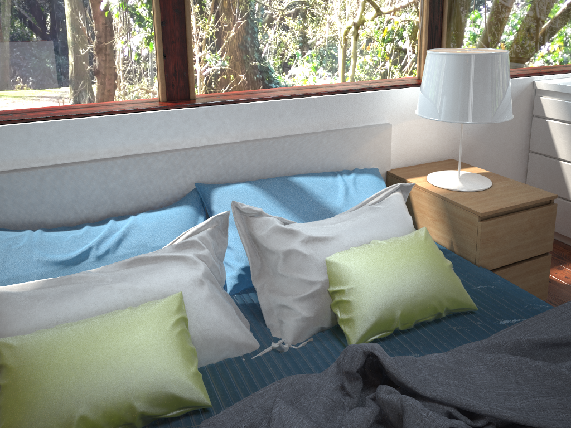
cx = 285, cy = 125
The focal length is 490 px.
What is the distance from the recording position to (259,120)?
207 centimetres

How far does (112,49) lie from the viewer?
1.90 m

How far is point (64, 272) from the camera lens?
4.93ft

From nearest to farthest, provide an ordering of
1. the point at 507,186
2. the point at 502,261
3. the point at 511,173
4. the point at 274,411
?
the point at 274,411, the point at 502,261, the point at 507,186, the point at 511,173

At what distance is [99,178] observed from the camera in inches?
71.0

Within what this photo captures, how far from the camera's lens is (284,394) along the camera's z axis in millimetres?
1056

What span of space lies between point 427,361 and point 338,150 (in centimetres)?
116

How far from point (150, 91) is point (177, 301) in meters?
0.93

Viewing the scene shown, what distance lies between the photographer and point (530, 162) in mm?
2816

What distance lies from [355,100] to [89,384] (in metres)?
1.56

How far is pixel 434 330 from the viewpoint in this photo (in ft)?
4.92

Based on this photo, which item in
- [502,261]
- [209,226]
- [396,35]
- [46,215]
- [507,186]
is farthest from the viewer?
[396,35]

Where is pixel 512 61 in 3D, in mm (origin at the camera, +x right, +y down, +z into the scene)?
(1322, -375, 2839)

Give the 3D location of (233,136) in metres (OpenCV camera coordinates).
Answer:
(-0.22, 0.05, 2.04)

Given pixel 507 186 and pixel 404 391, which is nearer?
pixel 404 391

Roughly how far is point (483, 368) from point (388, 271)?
0.41m

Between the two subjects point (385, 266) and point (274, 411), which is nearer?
point (274, 411)

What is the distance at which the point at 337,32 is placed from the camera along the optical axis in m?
2.31

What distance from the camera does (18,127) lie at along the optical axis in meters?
1.69

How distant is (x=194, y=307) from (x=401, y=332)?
2.09 feet

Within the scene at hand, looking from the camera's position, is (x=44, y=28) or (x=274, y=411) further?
(x=44, y=28)

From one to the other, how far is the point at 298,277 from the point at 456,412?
625mm

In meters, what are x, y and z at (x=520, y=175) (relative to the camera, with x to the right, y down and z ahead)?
(1.38, 0.29, 2.85)
